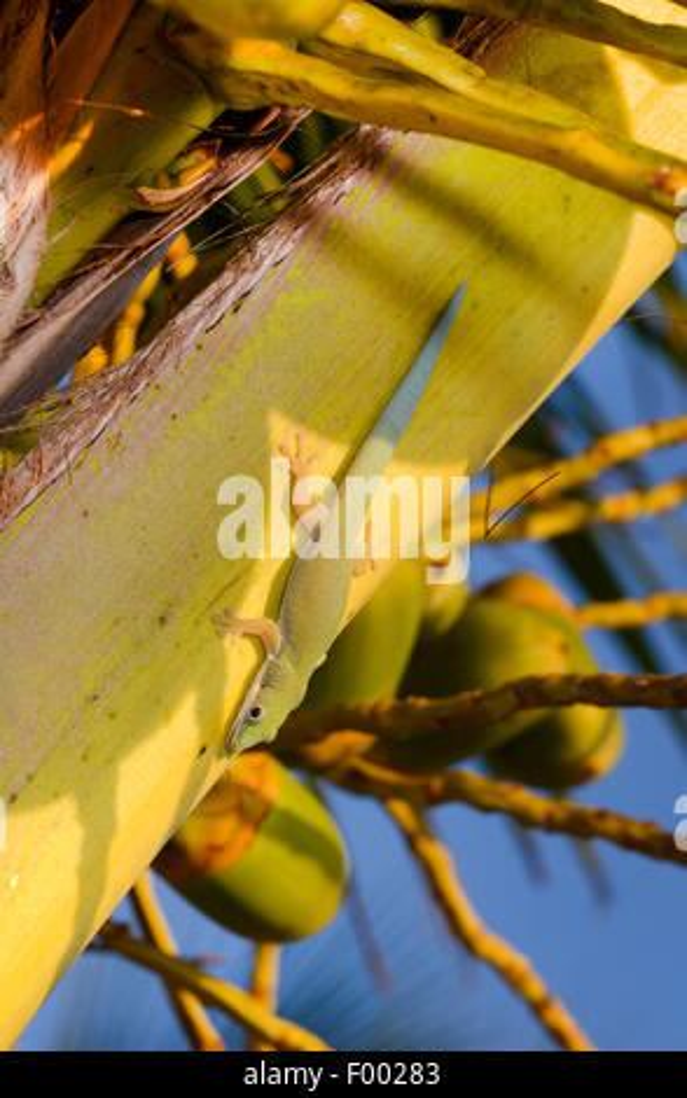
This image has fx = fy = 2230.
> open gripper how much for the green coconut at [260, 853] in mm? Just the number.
90
